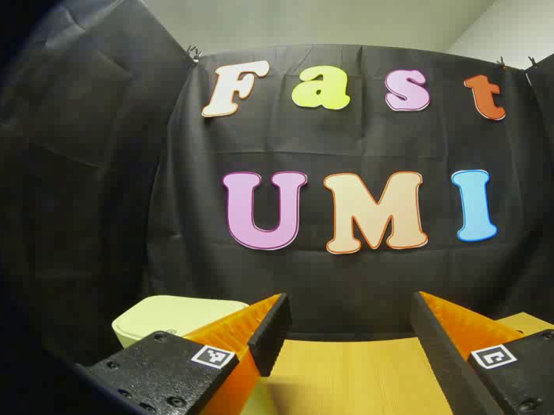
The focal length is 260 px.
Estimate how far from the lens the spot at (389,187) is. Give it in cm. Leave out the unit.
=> 73.0
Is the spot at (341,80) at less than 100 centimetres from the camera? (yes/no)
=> Yes.
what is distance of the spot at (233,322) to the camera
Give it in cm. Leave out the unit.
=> 11.8
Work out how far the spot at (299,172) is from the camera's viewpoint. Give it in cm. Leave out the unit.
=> 80.7
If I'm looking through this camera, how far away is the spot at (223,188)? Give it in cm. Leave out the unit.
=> 87.4
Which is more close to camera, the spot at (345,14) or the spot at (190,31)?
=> spot at (345,14)
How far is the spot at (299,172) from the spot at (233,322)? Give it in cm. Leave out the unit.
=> 72.4
